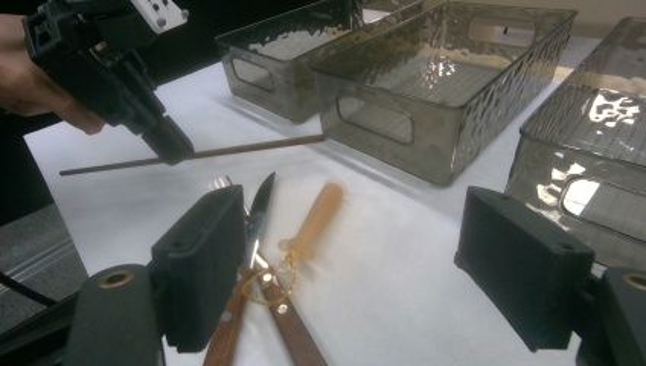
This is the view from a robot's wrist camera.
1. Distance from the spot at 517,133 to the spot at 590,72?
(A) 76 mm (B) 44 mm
(A)
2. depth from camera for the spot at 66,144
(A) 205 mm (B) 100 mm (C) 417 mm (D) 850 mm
(C)
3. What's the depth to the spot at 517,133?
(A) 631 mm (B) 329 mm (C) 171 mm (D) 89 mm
(B)
